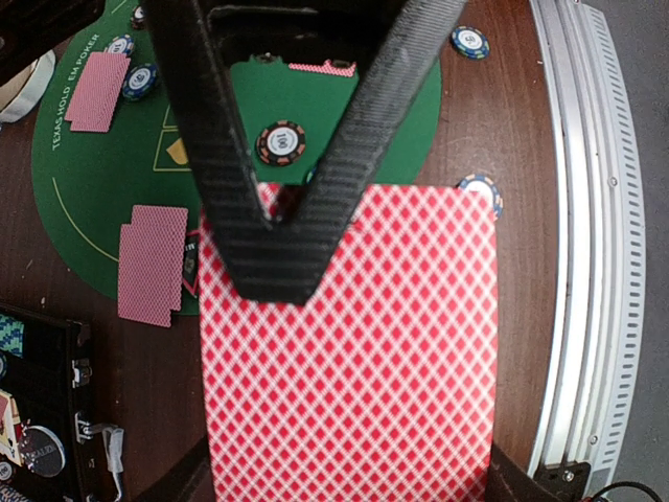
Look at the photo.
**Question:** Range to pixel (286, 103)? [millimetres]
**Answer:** 301 mm

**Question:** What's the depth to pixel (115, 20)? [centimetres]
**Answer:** 31 cm

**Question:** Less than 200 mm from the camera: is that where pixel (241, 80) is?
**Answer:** No

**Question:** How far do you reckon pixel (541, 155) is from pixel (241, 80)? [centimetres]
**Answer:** 31 cm

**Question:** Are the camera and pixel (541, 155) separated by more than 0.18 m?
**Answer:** Yes

